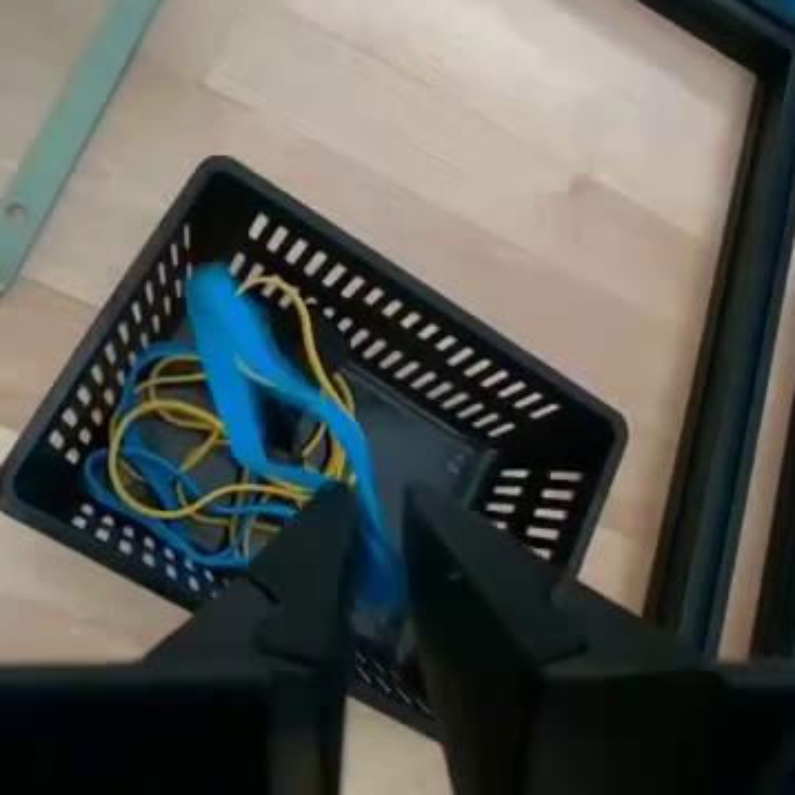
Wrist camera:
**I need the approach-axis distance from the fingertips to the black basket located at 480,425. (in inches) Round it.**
Approx. 6 in

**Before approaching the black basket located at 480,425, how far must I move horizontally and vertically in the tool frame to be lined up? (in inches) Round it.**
2 in right, 2 in down

